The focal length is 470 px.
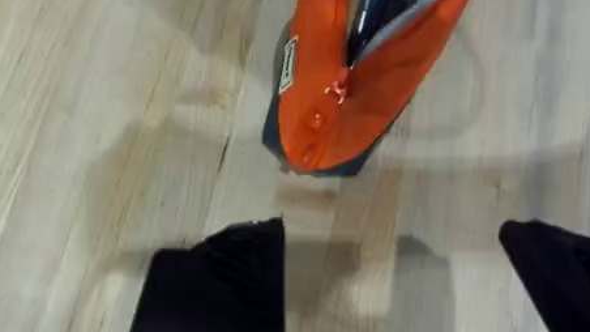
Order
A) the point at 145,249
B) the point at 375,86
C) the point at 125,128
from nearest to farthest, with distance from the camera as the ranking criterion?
the point at 375,86
the point at 145,249
the point at 125,128

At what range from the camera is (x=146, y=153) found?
354 mm

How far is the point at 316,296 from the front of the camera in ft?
1.094

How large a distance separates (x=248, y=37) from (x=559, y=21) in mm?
263

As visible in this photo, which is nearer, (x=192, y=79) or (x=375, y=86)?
(x=375, y=86)

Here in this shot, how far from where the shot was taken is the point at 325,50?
0.954 feet

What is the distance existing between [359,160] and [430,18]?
10.7 cm

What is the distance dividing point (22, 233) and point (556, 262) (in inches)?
12.92

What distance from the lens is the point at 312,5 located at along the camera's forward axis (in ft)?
1.025

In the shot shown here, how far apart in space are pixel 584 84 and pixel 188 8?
32.9cm

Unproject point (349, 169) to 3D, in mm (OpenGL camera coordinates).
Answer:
(40, -3, -357)

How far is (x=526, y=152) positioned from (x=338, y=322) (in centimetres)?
19.9

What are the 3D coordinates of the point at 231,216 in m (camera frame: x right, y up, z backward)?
(-0.046, -0.037, -0.345)

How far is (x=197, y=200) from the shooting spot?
13.64 inches

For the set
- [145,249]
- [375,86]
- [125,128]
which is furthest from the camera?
[125,128]

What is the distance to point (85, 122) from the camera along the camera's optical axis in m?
0.357

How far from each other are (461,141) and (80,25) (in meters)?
0.313

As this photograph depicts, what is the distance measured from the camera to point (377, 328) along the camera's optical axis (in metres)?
0.331

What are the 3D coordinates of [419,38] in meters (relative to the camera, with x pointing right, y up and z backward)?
(0.080, 0.081, -0.312)

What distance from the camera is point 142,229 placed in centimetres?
33.7

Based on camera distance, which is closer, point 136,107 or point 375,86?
point 375,86

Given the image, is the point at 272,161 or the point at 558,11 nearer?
the point at 272,161

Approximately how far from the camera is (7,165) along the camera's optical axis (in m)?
0.343
